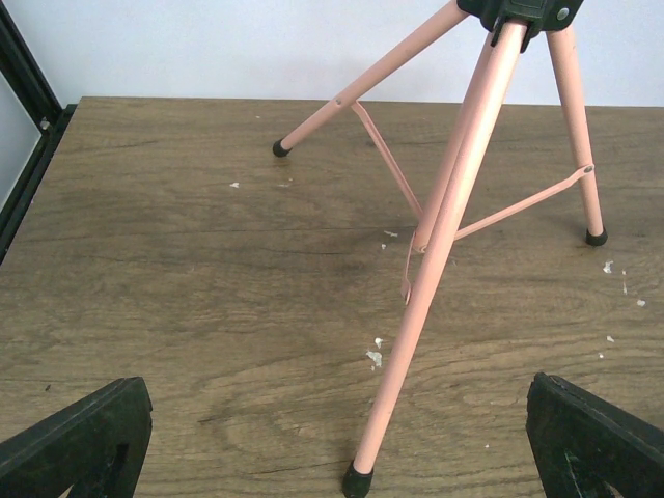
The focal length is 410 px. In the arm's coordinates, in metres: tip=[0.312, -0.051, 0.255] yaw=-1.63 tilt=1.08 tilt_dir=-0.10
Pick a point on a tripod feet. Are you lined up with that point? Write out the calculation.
Tripod feet: pixel (354, 481)
Going straight down, the gripper lands: below the image
Gap right in the image ~ 0.024 m
Gap up in the image ~ 0.011 m
Image right, in the arm's axes = (cos(yaw), sin(yaw)) = (cos(-1.63), sin(-1.63)) = (-0.059, -0.998)
Image up, in the arm's axes = (-sin(yaw), cos(yaw)) = (0.998, -0.059)
Move = gap right * image right + gap up * image up = 0.024 * (-0.059, -0.998) + 0.011 * (0.998, -0.059) = (0.010, -0.025) m
Target = tip + move = (0.312, -0.051) + (0.010, -0.025) = (0.322, -0.076) m
Length of the move = sqrt(0.010**2 + (-0.025)**2) = 0.027 m
Lined up (within 0.02 m)? 0.027 >= 0.02, so no
